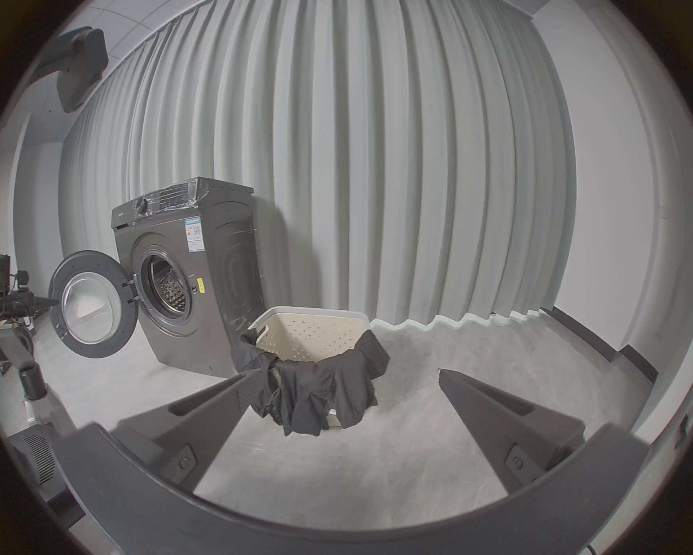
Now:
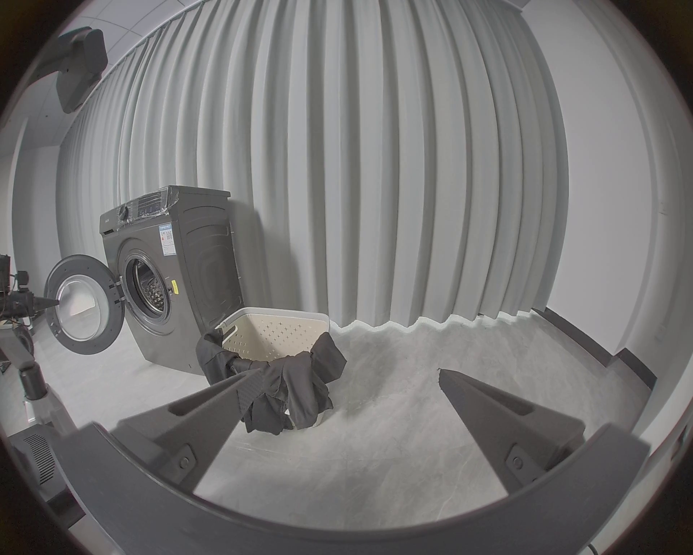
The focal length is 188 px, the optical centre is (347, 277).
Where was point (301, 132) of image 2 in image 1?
[328, 131]
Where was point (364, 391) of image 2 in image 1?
[393, 387]
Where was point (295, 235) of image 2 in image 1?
[318, 234]
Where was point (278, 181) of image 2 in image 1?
[302, 179]
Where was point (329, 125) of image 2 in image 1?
[356, 126]
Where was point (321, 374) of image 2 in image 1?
[370, 371]
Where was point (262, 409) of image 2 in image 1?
[305, 410]
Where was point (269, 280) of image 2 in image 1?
[291, 279]
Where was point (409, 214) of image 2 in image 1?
[431, 216]
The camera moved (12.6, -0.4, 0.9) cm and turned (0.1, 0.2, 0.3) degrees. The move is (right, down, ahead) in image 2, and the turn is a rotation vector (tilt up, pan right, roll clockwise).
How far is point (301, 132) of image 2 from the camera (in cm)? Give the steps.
Same point in image 1: (328, 131)
Lens distortion: too large to triangulate
Depth ≈ 78.4 cm
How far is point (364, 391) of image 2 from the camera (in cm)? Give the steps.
Same point in image 1: (393, 387)
Lens distortion: too large to triangulate
Depth ≈ 71.7 cm
